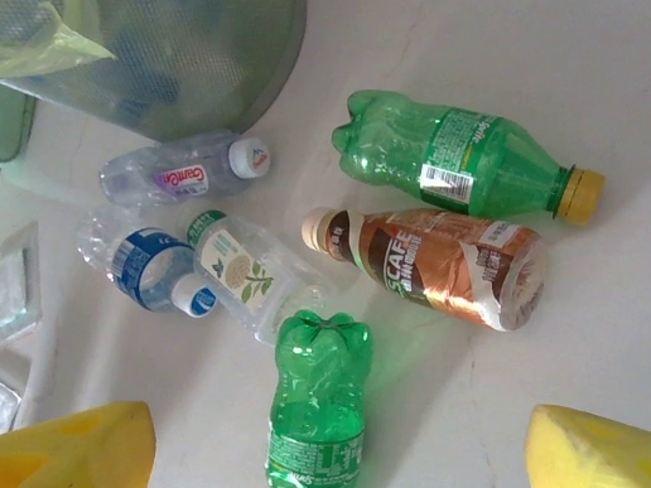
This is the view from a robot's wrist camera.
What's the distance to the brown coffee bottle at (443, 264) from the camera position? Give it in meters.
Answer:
0.266 m
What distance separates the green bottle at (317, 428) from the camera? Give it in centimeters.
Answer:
29.3 cm
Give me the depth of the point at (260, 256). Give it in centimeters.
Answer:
34.1 cm
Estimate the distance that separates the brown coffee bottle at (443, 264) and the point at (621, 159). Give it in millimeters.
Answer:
125 mm
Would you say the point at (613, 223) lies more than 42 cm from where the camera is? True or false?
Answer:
false
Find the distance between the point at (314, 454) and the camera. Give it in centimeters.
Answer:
29.1 cm
